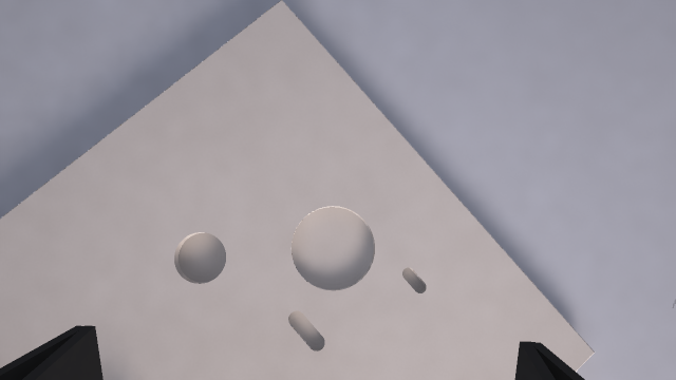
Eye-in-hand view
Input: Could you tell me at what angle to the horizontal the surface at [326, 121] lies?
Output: 0°
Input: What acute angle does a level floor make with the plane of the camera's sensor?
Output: 8°
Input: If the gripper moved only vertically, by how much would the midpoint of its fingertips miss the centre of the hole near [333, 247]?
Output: 25 mm
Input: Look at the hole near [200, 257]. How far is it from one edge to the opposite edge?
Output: 18 mm
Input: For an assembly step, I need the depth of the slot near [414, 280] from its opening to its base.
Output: 3 mm
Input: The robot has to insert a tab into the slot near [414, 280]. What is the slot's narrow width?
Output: 5 mm
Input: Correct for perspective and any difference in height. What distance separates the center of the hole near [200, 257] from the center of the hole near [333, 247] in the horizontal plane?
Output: 47 mm
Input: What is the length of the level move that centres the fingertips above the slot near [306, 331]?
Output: 7 mm
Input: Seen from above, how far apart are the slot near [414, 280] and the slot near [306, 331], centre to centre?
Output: 42 mm
